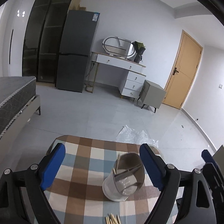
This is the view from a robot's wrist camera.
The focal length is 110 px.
- the surface at 91,54 observed depth: 4.9 ft.
- measured depth of the white dresser located at 128,74: 5.7 ft.
- the checkered tablecloth located at 83,165 depth (from camera): 1.3 ft.
- the fridge located at 76,51 distance from lens: 4.4 ft.
- line length the fridge located at 76,51 to the checkered tablecloth located at 83,165: 5.0 ft.
